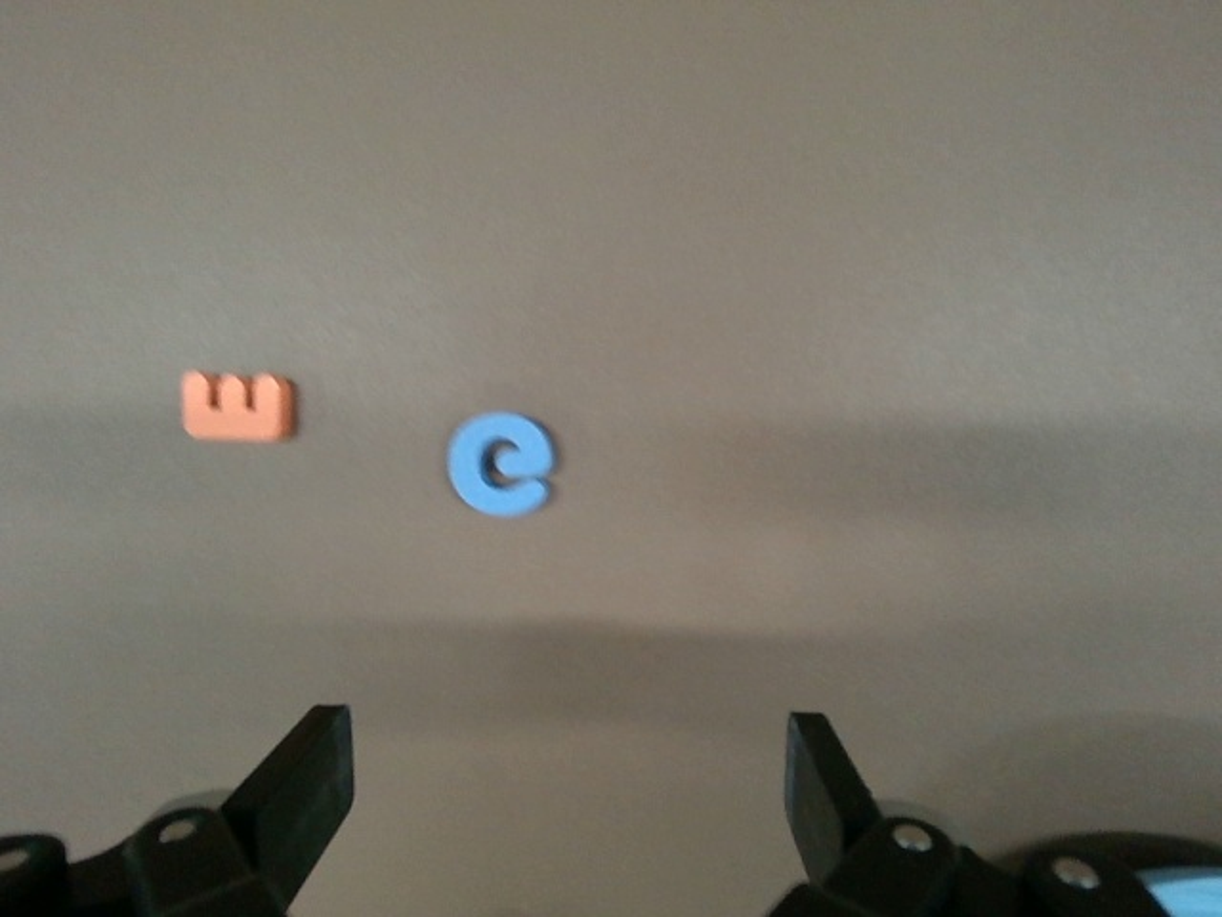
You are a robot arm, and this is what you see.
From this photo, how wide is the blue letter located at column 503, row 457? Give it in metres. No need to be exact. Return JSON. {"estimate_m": 0.03}
